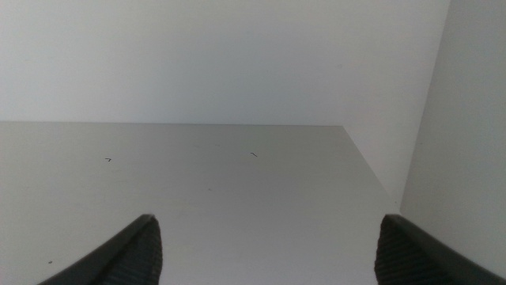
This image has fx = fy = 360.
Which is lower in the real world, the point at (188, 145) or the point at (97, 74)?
The point at (188, 145).
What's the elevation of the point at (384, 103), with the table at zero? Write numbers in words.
Five centimetres.
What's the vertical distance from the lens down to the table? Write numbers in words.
Twenty-five centimetres.
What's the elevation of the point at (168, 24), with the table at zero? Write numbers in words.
Seventeen centimetres.
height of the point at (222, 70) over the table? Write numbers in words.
Ten centimetres.
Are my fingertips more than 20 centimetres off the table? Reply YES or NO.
NO.
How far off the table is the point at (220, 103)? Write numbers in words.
Four centimetres.
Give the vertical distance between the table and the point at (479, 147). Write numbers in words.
Four centimetres.
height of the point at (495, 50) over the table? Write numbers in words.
Seventeen centimetres.
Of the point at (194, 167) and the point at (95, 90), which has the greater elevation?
The point at (95, 90).
